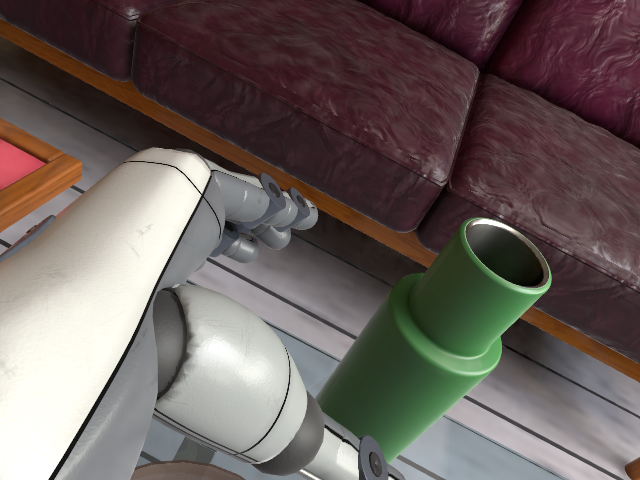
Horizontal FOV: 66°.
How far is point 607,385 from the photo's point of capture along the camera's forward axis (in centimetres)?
119.6

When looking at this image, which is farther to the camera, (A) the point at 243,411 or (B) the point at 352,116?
(B) the point at 352,116

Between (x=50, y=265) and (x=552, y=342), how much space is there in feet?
4.40

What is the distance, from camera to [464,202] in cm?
75.7

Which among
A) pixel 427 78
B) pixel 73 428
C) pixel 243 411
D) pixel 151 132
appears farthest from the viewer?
pixel 151 132

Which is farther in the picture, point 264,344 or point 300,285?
point 300,285

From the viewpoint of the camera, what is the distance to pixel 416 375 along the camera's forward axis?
27.9 centimetres

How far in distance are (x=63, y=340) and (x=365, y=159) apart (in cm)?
72.0

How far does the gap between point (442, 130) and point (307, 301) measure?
44.9cm

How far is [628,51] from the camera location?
106.6cm

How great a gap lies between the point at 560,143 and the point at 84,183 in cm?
98.9

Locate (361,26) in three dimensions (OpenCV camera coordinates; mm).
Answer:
(88, -451, 1035)

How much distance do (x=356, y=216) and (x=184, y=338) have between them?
2.678 ft

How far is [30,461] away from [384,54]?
99.6 cm

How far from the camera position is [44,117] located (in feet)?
3.81

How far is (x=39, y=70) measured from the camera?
1.28m

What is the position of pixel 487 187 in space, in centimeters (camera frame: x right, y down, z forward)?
(26.0, -8.1, 75.9)

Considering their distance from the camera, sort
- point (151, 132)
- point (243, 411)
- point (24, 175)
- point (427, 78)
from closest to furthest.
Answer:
1. point (243, 411)
2. point (24, 175)
3. point (427, 78)
4. point (151, 132)

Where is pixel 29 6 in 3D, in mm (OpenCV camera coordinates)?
(-490, -394, 826)

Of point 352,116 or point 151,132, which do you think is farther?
point 151,132

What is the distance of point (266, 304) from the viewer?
1.00m

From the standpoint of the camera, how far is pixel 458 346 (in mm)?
270

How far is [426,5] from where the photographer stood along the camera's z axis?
44.09 inches
